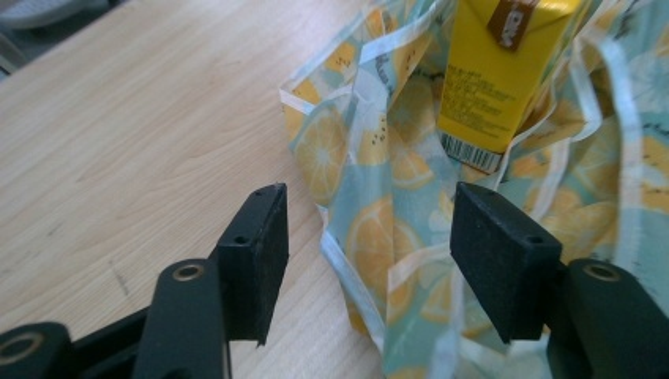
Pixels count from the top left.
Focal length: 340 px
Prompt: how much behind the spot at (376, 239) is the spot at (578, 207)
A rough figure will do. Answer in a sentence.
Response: The distance from the camera to the spot at (578, 207) exceeds that to the spot at (376, 239) by 33 millimetres.

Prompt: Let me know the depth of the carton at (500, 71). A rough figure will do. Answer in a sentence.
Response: The z-distance from the camera to the carton at (500, 71) is 148 millimetres.

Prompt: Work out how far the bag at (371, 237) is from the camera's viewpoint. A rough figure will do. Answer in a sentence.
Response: From the lens, the bag at (371, 237) is about 151 millimetres away.

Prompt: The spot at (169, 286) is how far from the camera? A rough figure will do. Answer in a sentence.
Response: In camera coordinates, the spot at (169, 286) has a depth of 64 millimetres.

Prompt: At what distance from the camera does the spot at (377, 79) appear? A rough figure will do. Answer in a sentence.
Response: Measured from the camera, the spot at (377, 79) is 169 millimetres away.

